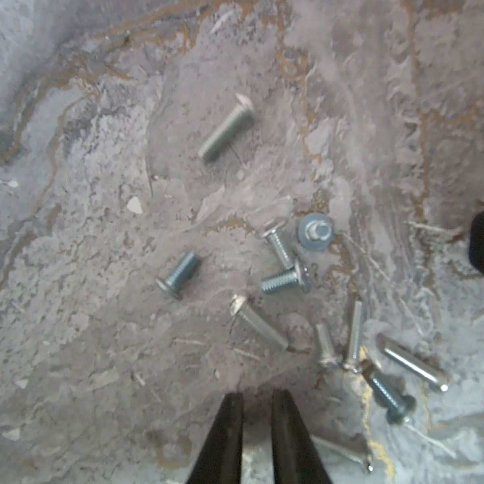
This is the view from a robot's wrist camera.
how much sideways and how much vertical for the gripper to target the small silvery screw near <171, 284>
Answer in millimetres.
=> 29 mm left and 36 mm up
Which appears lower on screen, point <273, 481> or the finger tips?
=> point <273, 481>
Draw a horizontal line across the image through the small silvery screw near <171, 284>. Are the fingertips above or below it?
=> below
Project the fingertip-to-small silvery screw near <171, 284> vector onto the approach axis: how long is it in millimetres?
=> 14 mm
